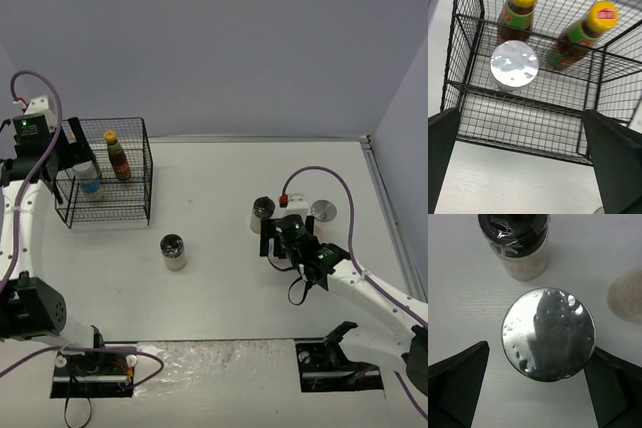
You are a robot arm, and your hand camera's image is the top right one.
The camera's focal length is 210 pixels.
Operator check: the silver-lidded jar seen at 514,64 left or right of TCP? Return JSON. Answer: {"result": "left"}
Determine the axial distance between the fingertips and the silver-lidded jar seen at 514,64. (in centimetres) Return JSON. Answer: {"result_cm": 9.7}
